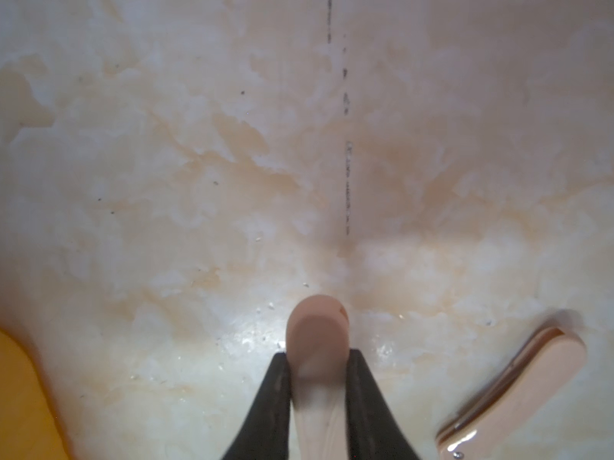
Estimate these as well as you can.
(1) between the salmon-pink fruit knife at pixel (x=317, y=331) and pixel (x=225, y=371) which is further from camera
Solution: Pixel (x=225, y=371)
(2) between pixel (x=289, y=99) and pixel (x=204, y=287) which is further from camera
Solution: Pixel (x=204, y=287)
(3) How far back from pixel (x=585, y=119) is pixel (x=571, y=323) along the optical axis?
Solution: 21mm
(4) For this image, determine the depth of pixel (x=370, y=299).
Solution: 138mm
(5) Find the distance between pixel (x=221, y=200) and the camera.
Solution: 133mm
